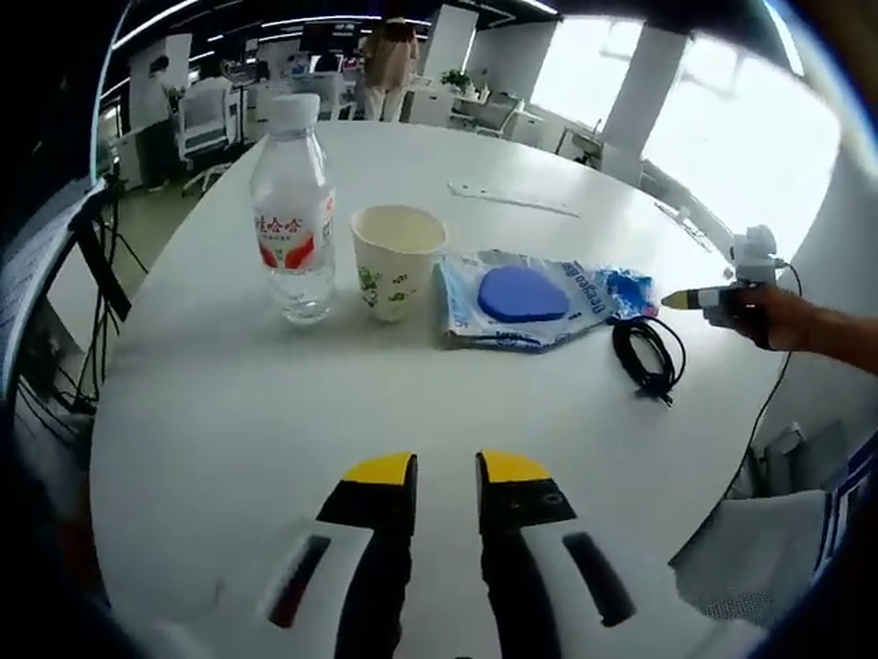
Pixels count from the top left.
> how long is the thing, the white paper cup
10 centimetres or so.
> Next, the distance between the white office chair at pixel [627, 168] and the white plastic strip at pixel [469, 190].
The distance is about 148 centimetres.
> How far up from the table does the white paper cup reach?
It's 8 centimetres tall.
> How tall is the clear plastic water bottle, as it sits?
It stands 17 centimetres high.
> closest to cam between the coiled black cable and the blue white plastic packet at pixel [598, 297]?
It's the coiled black cable.
